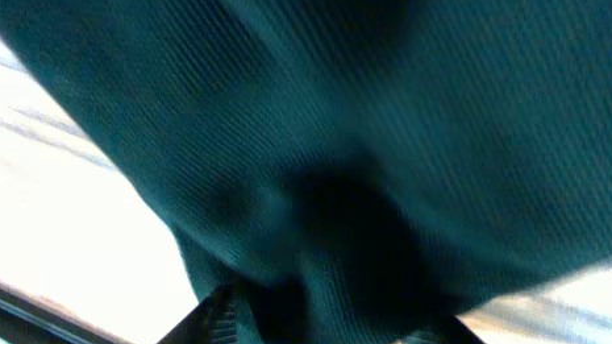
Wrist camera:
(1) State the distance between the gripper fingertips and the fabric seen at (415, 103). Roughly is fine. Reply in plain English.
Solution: Around 5 cm to the fabric seen at (415, 103).
